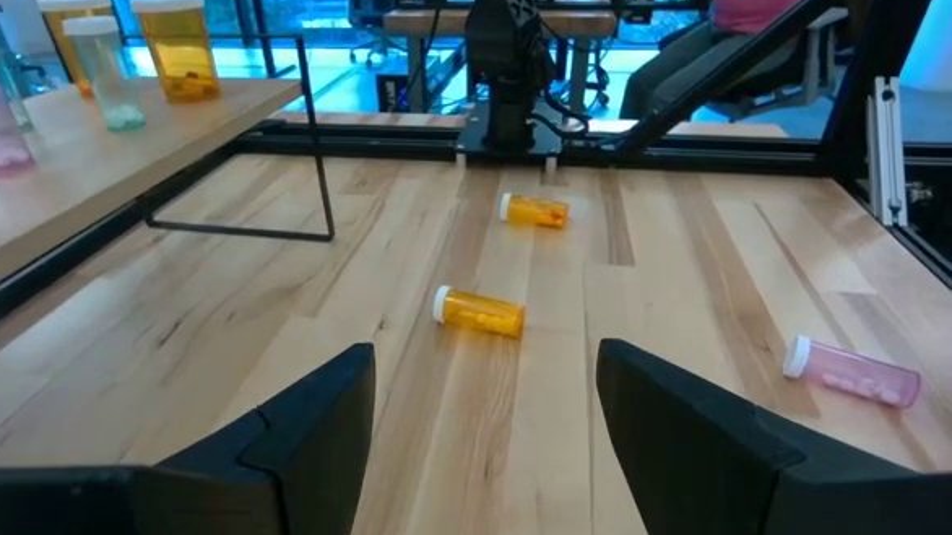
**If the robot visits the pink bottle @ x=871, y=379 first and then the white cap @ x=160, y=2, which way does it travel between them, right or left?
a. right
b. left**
b

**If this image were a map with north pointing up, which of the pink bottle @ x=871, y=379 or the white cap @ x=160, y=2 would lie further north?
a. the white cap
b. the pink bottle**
a

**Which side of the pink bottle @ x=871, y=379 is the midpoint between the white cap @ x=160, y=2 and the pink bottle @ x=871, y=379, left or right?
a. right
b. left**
b

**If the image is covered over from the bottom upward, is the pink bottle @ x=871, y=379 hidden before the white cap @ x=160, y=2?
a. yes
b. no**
a

